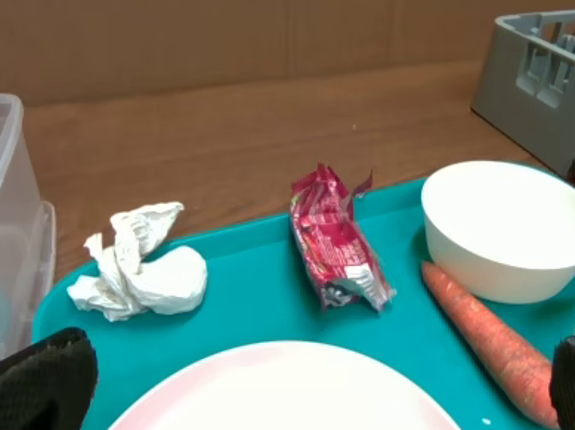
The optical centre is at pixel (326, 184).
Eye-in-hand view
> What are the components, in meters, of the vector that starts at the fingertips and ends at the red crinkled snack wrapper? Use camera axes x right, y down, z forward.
(0.014, 0.025, 0.228)
